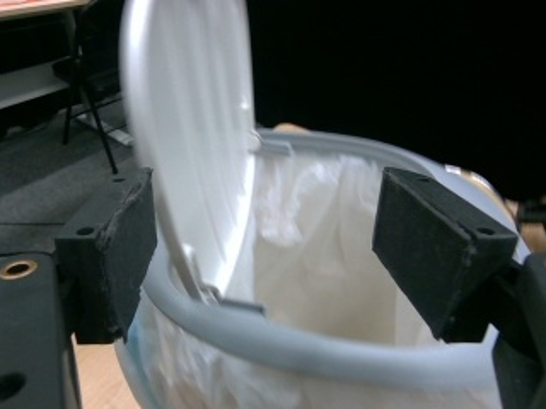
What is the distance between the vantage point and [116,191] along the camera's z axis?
0.088 meters

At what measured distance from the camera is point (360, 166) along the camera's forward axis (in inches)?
11.28

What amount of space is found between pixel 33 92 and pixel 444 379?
2.166 m

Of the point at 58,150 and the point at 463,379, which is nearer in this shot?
the point at 463,379

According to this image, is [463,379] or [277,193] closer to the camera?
[463,379]

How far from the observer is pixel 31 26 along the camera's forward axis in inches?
69.15

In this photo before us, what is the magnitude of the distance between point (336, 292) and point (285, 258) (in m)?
0.051

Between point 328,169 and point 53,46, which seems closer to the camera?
point 328,169

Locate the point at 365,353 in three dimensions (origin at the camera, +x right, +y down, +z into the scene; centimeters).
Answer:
(3.7, 6.0, 15.3)

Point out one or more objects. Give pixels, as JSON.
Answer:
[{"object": "raised lid", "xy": [191, 128]}]

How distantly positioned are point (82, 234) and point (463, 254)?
0.249ft

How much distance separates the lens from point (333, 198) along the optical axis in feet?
0.967

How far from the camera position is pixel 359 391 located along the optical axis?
0.507 feet

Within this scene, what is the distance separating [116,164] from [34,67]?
0.654m

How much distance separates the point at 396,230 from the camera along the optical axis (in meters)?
0.100

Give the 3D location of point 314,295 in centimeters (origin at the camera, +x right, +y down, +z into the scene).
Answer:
(3.4, 7.6, 31.3)

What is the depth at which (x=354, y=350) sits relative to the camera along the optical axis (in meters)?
0.153

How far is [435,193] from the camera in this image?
0.310ft
